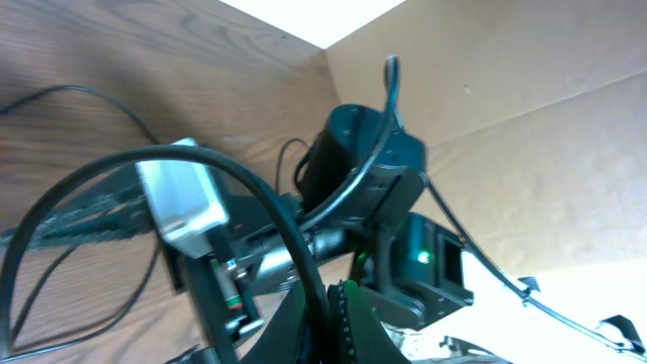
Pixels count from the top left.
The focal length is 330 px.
**Question:** From this vantage point, how far off is the surface at (178, 47), in meters?
**Answer:** 0.548

**Question:** Estimate the camera's range to the surface at (270, 81). Report lengths in meters.
**Answer:** 0.751

**Question:** Give the depth of the surface at (12, 162) relative to the camera. Report lengths in meters.
**Answer:** 0.325

**Question:** What's the length of the vector from the surface at (270, 81) to the surface at (266, 107), in meters?
**Answer:** 0.081

